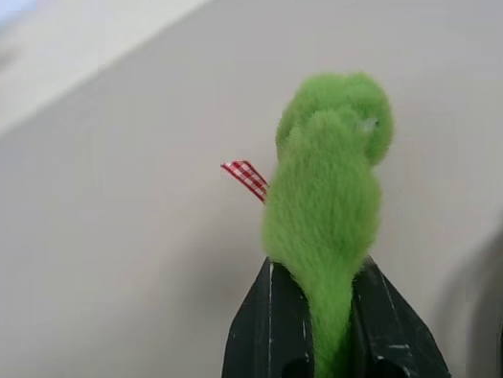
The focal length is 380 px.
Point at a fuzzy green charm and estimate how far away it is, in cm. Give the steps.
Location: (321, 223)
Edges: (263, 234), (367, 249)
Apparent size = √((367 - 263)² + (249 - 234)²) = 105 px
True size ≈ 2.1 cm
Distance from the camera = focal length × true size / apparent size = 380 × 2.1 / 105 = 7.6 cm
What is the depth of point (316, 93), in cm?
8.4
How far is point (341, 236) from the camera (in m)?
0.071
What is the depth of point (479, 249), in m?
0.147
